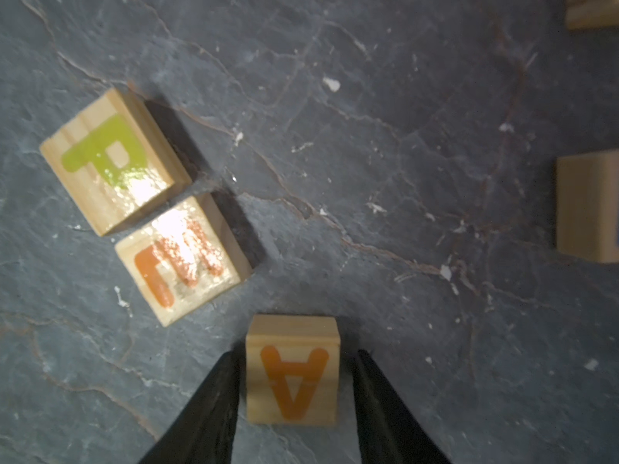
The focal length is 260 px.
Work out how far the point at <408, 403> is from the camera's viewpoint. about 10.4 centimetres
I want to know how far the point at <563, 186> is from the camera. about 8.8 centimetres
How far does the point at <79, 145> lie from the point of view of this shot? about 7.1 centimetres
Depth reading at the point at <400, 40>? about 8.2 centimetres
